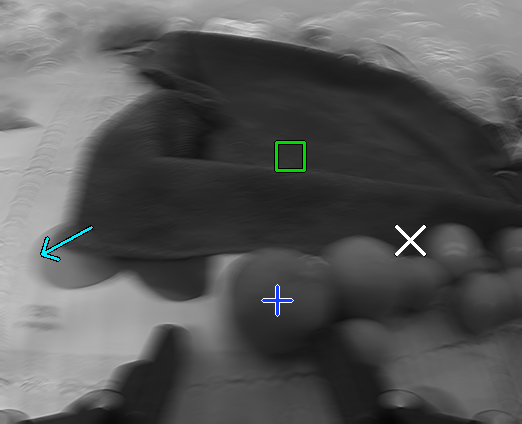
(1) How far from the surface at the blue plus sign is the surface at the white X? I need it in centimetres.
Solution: 10.0 cm
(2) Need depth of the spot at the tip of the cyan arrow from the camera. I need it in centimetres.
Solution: 13.1 cm
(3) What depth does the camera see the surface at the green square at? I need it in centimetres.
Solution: 21.8 cm
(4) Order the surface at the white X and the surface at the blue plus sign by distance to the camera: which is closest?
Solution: the surface at the blue plus sign
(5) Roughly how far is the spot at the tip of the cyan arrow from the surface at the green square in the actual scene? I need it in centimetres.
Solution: 15.5 cm
